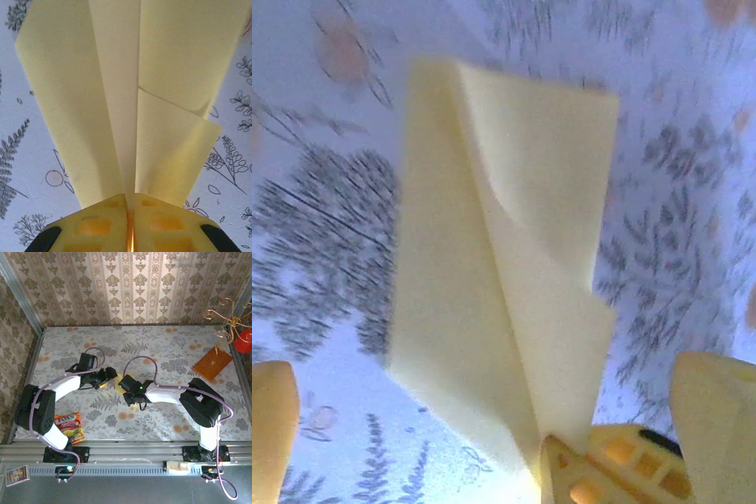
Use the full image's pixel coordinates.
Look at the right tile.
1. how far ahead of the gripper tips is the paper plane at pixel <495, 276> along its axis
The paper plane at pixel <495, 276>: 80 millimetres.
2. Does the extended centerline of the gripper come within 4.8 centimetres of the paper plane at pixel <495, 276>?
yes
